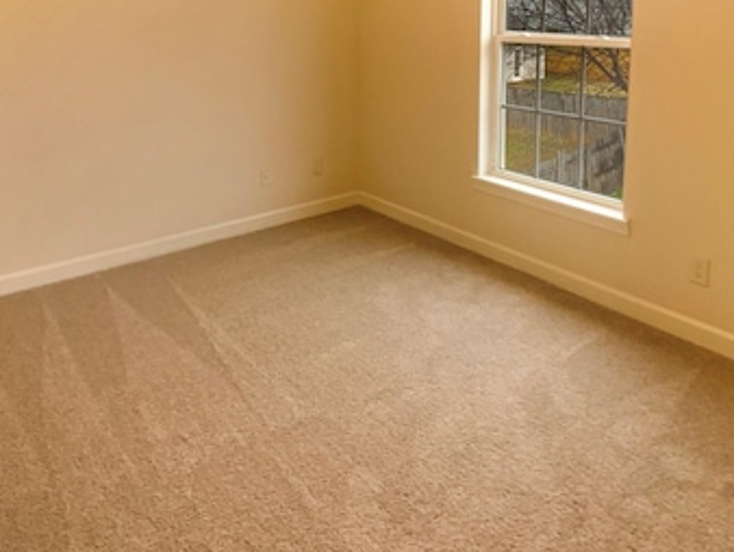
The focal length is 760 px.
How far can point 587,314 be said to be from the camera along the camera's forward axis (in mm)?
3487

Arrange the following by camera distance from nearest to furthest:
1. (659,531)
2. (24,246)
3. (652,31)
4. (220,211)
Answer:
(659,531), (652,31), (24,246), (220,211)

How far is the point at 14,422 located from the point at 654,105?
276 centimetres

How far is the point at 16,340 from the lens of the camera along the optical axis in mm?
3254

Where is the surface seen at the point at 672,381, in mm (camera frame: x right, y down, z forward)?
(1142, 387, 2905)

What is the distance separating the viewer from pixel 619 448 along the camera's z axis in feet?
8.15

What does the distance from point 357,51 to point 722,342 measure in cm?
284

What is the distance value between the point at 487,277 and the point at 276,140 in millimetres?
1590

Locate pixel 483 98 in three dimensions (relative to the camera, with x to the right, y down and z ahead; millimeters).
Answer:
(622, -953, 4023)

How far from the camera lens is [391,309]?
11.6 ft

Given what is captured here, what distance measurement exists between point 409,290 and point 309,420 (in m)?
1.26

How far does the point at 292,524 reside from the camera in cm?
215

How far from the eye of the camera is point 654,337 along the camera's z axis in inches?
128

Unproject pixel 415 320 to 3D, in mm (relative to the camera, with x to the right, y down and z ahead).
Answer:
(218, 192, 3435)

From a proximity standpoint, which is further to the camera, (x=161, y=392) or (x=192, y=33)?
(x=192, y=33)

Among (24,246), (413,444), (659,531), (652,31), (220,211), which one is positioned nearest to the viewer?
(659,531)

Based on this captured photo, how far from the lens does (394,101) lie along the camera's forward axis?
4632 mm

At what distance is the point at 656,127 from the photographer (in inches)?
126

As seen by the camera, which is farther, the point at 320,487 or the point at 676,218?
the point at 676,218

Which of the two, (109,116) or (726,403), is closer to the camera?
(726,403)

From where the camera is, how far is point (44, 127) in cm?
369

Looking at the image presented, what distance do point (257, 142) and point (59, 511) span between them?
2.75m

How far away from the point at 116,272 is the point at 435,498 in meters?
2.42
